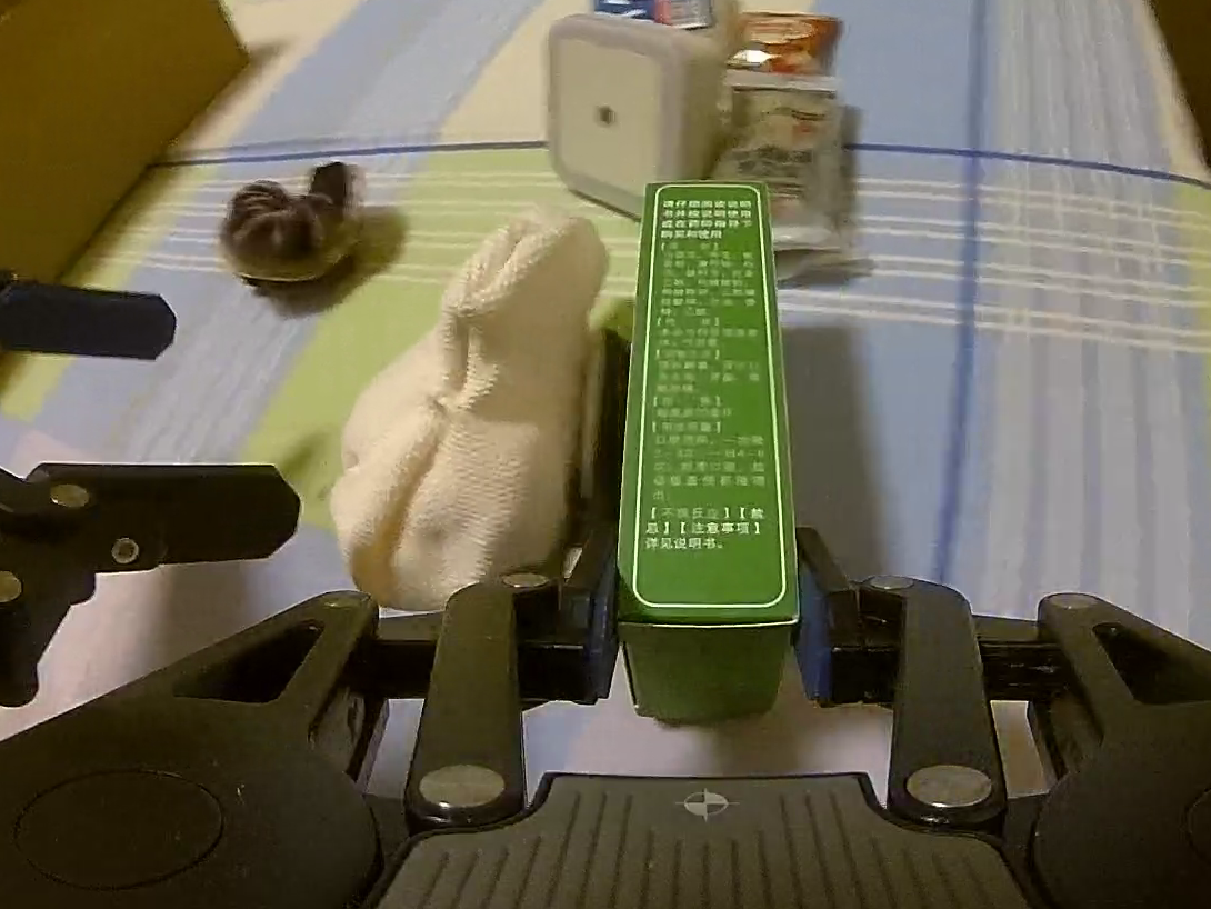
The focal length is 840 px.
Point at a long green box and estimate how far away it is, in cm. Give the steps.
Position in the image: (708, 402)
Edge pixels: (623, 455), (790, 450)
Apparent size = sqrt((790 - 623)^2 + (455 - 450)^2) = 167 px
True size: about 2.8 cm
Distance = focal length * true size / apparent size = 840 * 2.8 / 167 = 14.1 cm
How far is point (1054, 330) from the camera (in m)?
0.229
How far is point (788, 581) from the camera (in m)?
0.121
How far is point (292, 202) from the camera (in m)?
0.282
